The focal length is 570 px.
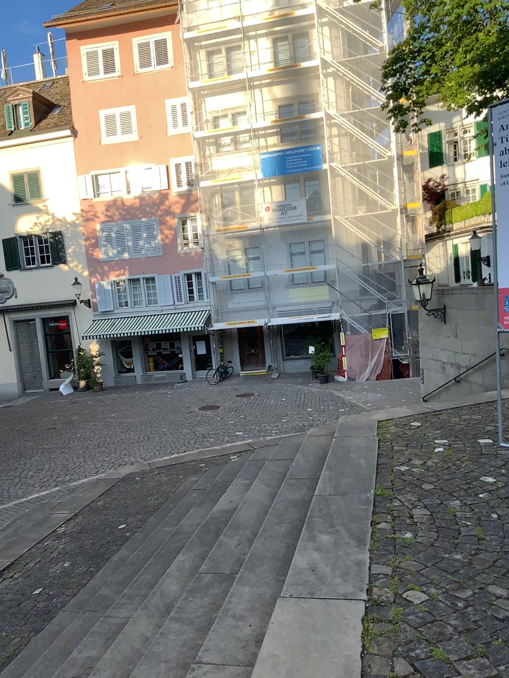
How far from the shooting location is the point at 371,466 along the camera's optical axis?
13.6 feet

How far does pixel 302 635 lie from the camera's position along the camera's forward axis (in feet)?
6.89

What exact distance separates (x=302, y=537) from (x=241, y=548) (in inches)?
23.7

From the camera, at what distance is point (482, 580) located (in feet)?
8.03

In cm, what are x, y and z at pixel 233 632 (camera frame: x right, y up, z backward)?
(-9, -129, -241)

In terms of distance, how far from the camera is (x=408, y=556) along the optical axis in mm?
2715

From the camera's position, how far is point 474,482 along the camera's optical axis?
11.9ft

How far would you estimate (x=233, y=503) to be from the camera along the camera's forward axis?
4586 millimetres

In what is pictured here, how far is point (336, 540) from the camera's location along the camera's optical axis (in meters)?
2.92

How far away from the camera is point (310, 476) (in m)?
4.31

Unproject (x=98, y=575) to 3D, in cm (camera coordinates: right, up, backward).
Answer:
(-130, -203, -473)

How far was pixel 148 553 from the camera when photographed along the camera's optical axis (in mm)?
4520

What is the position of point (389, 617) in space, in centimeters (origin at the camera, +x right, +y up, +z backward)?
(53, -112, -222)

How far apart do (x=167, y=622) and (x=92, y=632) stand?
0.75 metres
